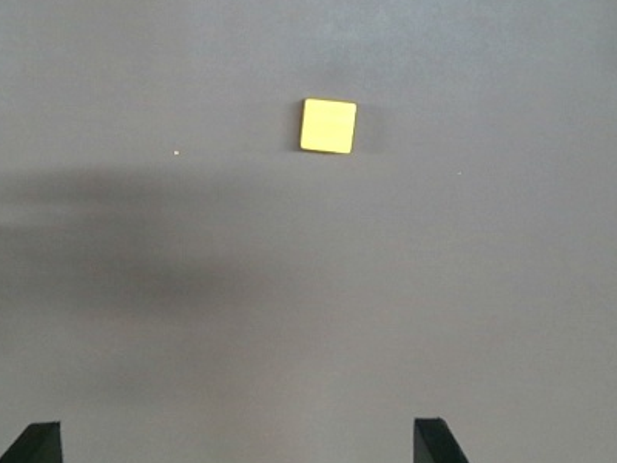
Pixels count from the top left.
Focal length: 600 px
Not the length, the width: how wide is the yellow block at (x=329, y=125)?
56 mm
